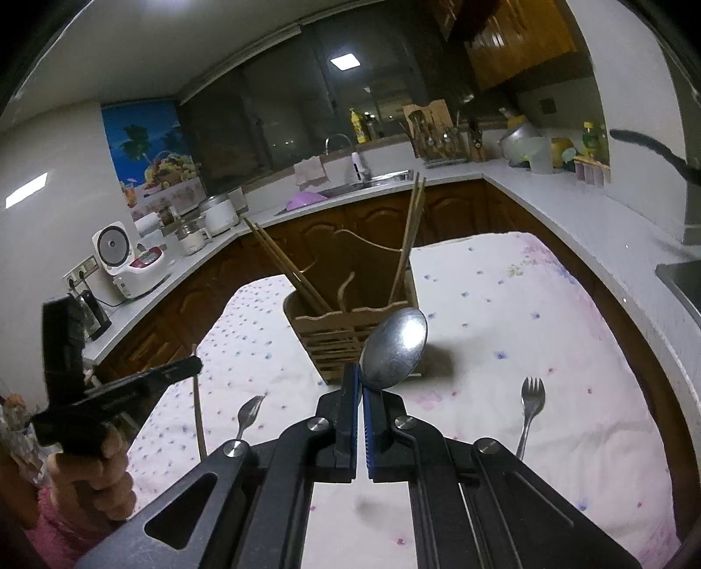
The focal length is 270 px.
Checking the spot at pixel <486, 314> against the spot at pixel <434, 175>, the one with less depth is the spot at pixel <486, 314>.
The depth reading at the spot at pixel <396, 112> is 1.53 meters.
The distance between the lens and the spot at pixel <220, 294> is 1.36 meters.
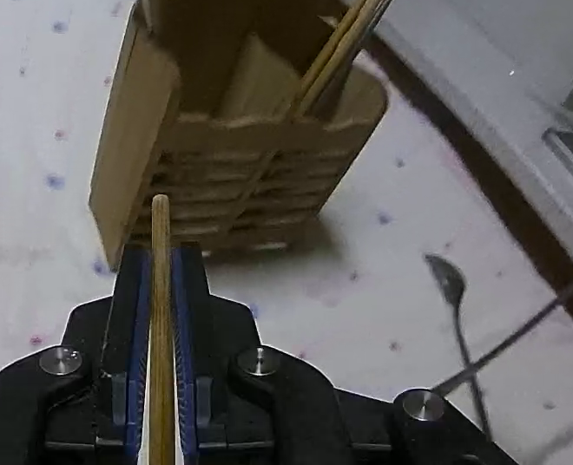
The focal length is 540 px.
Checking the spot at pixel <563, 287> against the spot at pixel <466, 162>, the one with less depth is the spot at pixel <563, 287>.
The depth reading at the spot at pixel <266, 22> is 0.30 meters.
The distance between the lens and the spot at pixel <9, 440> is 0.06 meters.
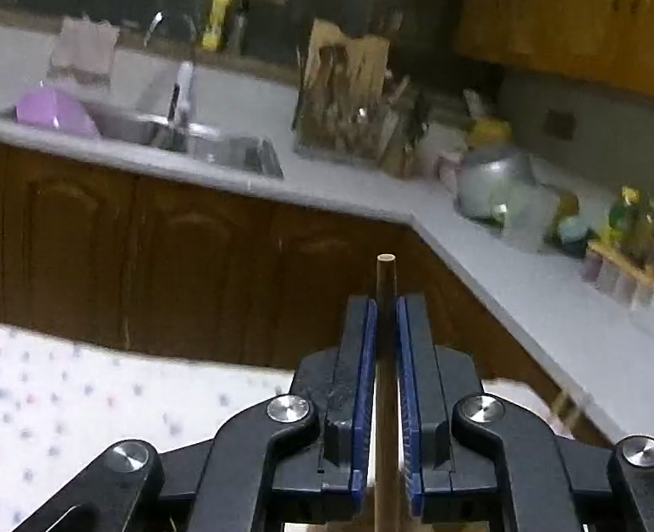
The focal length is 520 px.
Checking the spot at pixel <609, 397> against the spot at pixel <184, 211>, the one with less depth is the spot at pixel <609, 397>.
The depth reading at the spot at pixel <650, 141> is 1.22 meters.
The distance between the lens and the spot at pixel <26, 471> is 0.40 meters.
